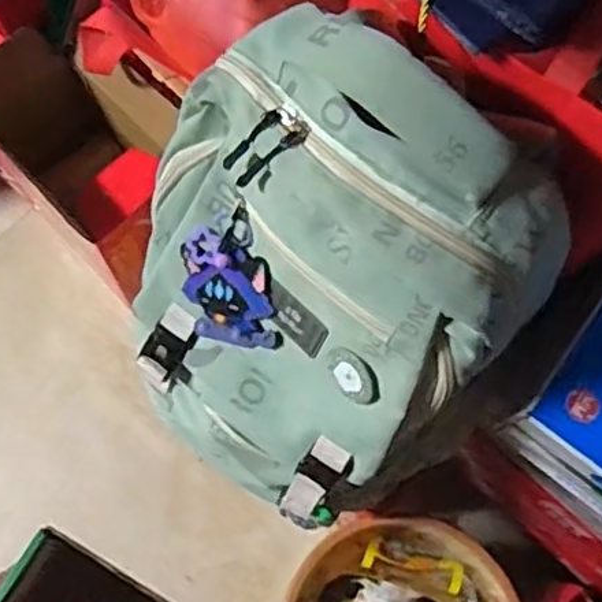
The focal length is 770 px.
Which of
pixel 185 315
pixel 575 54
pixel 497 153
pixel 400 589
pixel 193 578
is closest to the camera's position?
pixel 497 153

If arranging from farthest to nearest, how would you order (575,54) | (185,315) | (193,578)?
1. (193,578)
2. (185,315)
3. (575,54)

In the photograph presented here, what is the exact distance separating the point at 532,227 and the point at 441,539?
23.20 inches

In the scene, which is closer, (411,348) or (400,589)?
(411,348)

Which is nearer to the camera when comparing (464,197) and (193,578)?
(464,197)

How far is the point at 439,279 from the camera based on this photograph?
454mm

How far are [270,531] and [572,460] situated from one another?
2.269 feet

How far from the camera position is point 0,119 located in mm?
868

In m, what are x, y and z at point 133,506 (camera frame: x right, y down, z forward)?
(-0.254, 0.307, 1.200)

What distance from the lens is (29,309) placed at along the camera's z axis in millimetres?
1277

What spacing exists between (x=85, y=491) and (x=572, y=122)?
94.7cm

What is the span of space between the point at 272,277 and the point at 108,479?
29.32 inches

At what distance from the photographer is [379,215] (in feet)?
1.50

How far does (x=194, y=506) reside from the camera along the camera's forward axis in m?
1.21

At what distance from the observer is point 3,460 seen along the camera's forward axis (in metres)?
1.20

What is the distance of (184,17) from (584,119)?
355 millimetres

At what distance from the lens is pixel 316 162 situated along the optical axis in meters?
0.47

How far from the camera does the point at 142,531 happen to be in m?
1.20

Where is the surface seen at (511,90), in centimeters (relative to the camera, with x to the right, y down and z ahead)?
(13.7, -13.7, 49.0)

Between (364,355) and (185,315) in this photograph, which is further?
(185,315)

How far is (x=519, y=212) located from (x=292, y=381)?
224 mm

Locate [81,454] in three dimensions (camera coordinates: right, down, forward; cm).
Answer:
(-33.1, 22.9, 118.4)

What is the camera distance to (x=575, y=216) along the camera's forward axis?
58.5 cm
